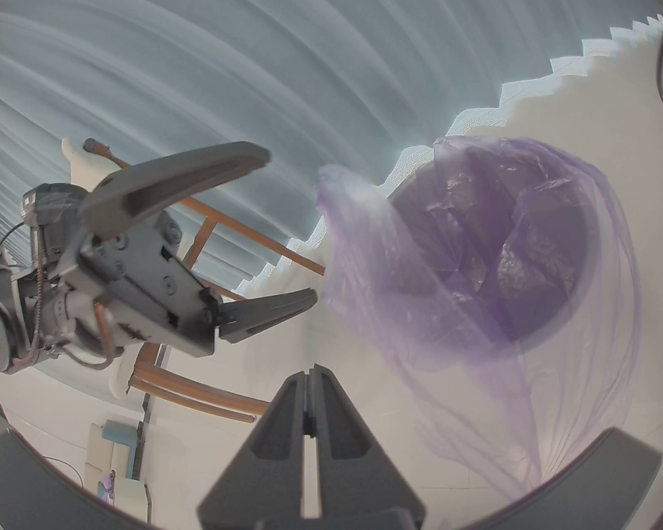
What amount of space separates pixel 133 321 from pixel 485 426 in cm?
40.7

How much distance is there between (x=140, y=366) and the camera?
22.3 centimetres

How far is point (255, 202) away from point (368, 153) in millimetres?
419

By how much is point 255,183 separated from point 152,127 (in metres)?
0.408

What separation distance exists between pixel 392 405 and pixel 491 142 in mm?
388

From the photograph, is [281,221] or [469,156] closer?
[469,156]

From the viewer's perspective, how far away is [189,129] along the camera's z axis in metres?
0.548

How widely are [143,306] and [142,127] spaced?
810mm

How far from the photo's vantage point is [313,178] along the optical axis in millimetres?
663

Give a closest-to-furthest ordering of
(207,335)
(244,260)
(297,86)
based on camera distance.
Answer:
(207,335) → (297,86) → (244,260)

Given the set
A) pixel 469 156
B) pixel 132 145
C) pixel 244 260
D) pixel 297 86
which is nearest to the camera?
pixel 469 156

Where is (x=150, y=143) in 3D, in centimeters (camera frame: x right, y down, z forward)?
(-59.2, -40.6, 52.3)

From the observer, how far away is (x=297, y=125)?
0.564 metres

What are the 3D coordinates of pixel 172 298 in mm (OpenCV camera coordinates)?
(-94, 20, 110)

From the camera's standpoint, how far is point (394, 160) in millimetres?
644

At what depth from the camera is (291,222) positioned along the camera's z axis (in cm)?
81.2

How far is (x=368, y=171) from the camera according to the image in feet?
2.121

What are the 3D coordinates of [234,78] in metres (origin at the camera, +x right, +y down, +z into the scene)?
(-0.255, -0.514, 0.451)

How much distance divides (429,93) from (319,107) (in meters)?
0.302

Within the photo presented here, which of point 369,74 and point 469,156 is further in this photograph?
point 369,74

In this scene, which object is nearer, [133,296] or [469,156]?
[133,296]

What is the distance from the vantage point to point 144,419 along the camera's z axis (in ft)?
7.393

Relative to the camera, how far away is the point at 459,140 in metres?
0.196
